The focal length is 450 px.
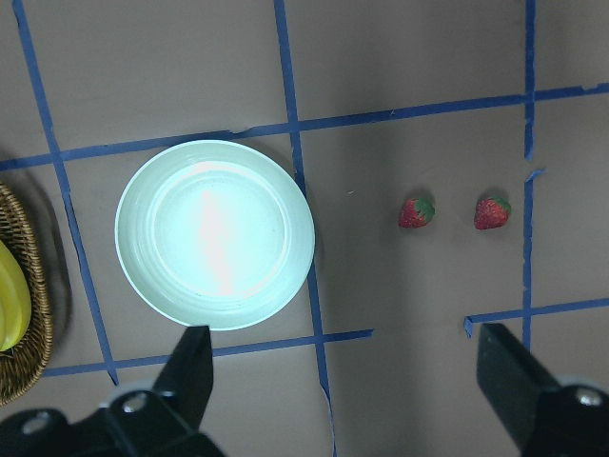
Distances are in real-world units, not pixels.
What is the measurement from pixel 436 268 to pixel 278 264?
6.81 inches

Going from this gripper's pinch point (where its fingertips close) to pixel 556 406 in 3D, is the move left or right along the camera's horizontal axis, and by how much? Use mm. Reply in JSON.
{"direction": "right", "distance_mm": 45}

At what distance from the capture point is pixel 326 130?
0.446 metres

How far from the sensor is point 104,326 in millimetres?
490

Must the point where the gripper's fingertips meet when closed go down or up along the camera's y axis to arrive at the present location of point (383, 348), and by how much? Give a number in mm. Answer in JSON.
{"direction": "down", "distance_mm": 102}

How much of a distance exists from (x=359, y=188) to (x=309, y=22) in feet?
0.550

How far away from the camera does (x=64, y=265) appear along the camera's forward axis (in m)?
0.471

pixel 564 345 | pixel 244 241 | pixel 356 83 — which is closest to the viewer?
pixel 356 83

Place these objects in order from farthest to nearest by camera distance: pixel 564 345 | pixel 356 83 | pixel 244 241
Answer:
pixel 564 345 → pixel 244 241 → pixel 356 83

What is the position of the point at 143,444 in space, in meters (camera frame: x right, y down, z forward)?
(-0.032, 0.041, 0.083)

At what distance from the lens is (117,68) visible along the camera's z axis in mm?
423

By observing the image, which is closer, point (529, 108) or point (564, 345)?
point (529, 108)

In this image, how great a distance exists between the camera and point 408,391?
20.76 inches

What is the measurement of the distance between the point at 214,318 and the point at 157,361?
0.095 meters

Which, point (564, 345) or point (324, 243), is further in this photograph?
point (564, 345)

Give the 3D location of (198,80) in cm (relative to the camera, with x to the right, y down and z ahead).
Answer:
(-11.0, -14.1, 42.9)

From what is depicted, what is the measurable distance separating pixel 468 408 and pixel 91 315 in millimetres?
450

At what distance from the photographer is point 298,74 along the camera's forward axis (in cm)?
43.1

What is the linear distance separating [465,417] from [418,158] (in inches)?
12.70

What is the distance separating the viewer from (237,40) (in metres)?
0.421

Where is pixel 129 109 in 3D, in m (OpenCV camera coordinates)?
(-0.177, -0.114, 0.433)

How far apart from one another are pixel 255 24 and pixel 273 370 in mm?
369

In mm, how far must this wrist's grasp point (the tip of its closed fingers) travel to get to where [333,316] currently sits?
345

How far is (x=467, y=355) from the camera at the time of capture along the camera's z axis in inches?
20.41

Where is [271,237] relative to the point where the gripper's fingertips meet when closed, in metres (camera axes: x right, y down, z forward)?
(-0.053, -0.027, 0.304)

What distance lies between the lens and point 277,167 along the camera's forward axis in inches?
16.75
